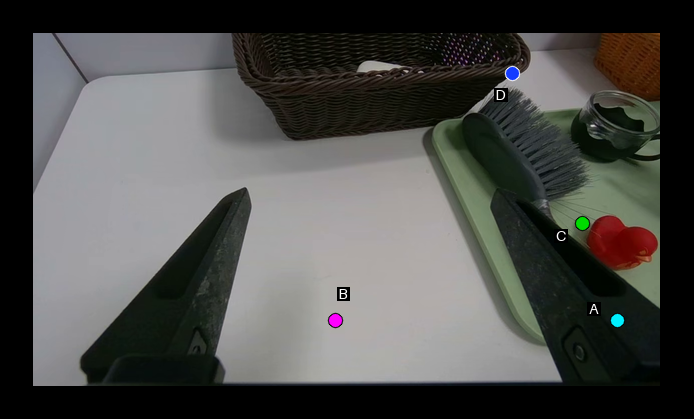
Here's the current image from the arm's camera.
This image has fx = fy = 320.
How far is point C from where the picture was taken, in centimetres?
32.6 cm
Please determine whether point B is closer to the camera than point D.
yes
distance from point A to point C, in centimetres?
31.5 cm
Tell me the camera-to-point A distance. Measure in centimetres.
6.8 cm
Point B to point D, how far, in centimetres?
29.0 cm
